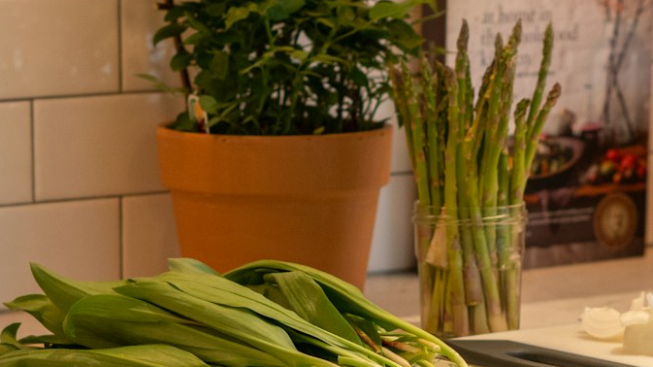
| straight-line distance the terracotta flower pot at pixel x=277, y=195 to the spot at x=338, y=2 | 0.14 m |
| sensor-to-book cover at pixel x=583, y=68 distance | 2.10 m |
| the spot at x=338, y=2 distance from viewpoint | 1.77 m |
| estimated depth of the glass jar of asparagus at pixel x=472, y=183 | 1.71 m |
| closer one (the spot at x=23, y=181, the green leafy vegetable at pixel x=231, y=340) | the green leafy vegetable at pixel x=231, y=340 |
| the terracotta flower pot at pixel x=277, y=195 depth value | 1.77 m |
